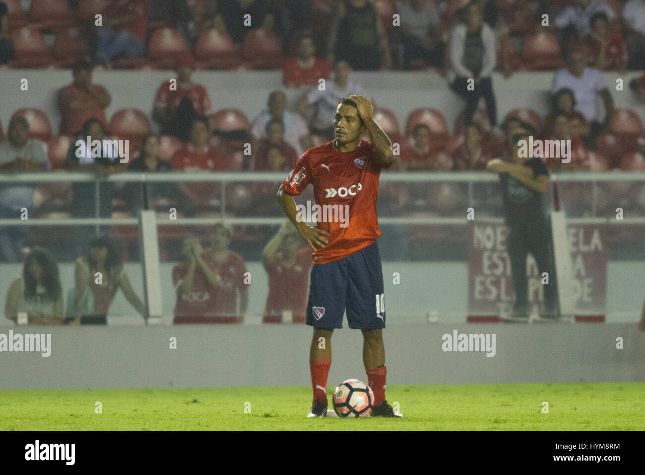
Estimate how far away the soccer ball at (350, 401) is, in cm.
548.4
